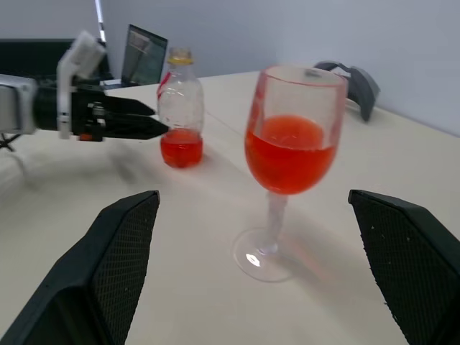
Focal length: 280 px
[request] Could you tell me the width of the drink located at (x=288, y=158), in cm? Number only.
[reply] 6.0
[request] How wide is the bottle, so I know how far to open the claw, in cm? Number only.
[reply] 5.7
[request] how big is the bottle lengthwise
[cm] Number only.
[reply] 14.9
